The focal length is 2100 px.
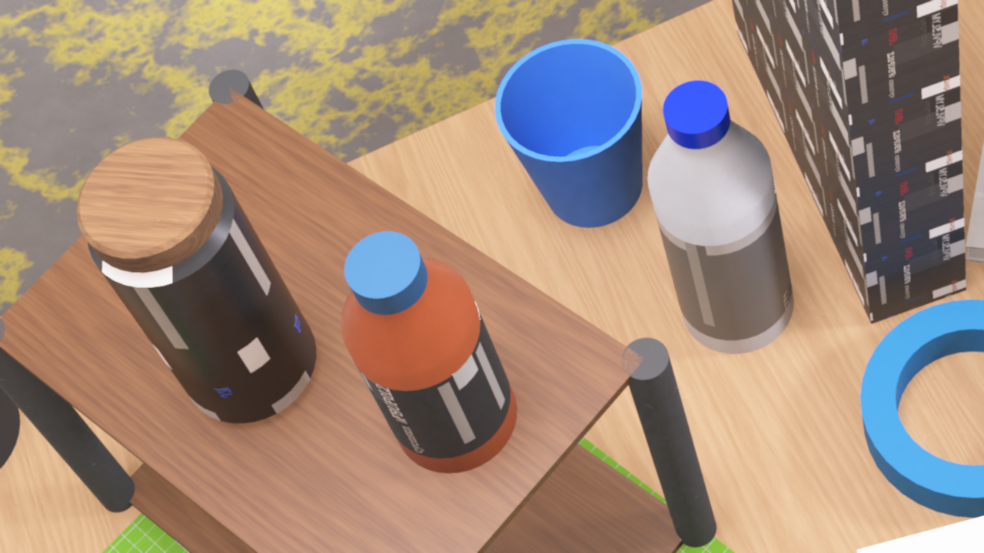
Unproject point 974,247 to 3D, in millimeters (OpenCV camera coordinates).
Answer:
(252, -15, 1097)

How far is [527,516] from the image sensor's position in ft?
3.54

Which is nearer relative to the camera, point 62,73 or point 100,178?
point 100,178

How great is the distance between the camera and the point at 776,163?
1165mm

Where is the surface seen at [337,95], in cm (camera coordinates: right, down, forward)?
(-11.0, -12.9, 150.0)

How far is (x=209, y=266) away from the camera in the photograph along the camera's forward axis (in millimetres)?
831

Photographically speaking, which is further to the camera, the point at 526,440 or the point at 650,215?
the point at 650,215

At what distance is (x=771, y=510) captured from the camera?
1.06 metres

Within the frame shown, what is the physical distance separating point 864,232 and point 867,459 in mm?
121

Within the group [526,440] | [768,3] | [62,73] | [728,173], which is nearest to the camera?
[526,440]

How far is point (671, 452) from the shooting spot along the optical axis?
0.97m

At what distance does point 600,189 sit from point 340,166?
0.18 metres

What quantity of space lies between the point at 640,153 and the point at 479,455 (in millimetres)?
297

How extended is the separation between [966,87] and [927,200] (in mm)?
171

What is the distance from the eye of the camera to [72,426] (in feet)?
3.48

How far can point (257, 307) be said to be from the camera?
2.862 ft

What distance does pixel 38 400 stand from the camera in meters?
1.03
